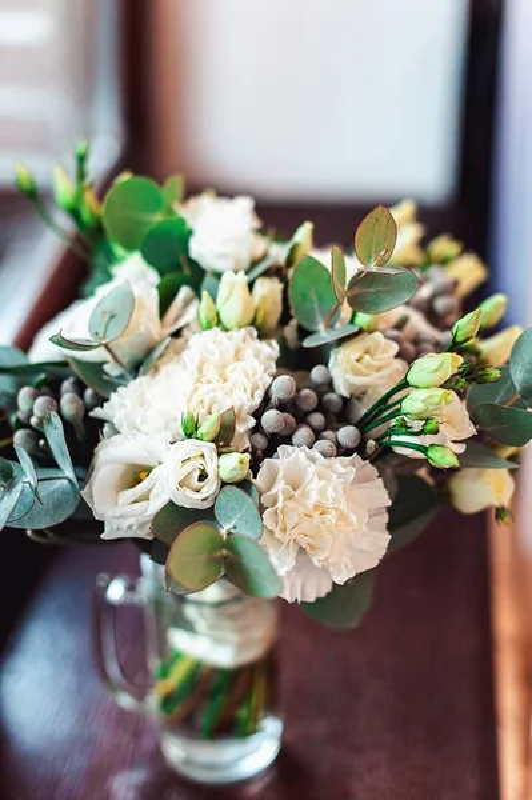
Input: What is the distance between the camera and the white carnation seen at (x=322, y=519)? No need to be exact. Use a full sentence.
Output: From where the picture was taken, the white carnation seen at (x=322, y=519) is about 705 mm away.
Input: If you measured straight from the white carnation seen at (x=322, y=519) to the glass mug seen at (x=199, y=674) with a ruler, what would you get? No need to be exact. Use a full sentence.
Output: Taking depth into account, the white carnation seen at (x=322, y=519) and the glass mug seen at (x=199, y=674) are 238 mm apart.
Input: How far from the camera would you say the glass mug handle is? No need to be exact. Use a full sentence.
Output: The z-distance from the camera to the glass mug handle is 987 mm.
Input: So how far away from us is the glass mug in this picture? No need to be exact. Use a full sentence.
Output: The range from the camera to the glass mug is 905 mm.
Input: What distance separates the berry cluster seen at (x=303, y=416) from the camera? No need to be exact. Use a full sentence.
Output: The berry cluster seen at (x=303, y=416) sits 744 mm from the camera.
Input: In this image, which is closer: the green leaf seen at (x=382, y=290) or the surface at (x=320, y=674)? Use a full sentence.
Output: Of the green leaf seen at (x=382, y=290) and the surface at (x=320, y=674), the shallower in depth is the green leaf seen at (x=382, y=290).
